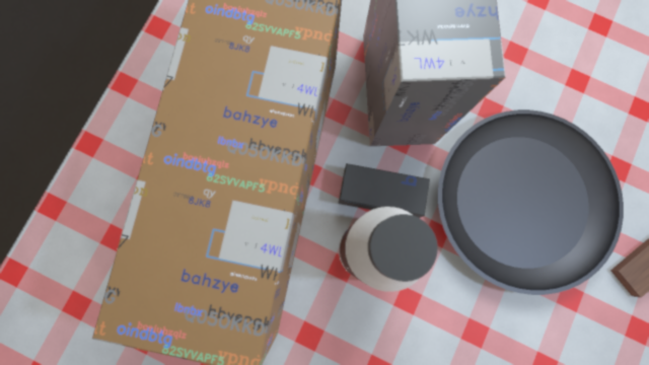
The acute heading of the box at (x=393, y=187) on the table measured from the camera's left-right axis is 11°.
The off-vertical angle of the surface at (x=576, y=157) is 61°.
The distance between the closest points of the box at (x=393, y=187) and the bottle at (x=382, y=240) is 0.8 centimeters.
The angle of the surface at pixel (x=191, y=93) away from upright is 90°.
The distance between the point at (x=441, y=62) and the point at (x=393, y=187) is 11.8 centimeters.
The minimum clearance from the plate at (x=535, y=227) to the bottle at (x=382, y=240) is 3.3 centimeters.
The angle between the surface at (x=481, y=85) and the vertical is 0°.
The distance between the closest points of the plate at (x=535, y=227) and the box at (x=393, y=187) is 0.8 centimeters.
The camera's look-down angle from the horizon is 81°.
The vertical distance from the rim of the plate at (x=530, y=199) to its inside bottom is 1.3 centimeters.
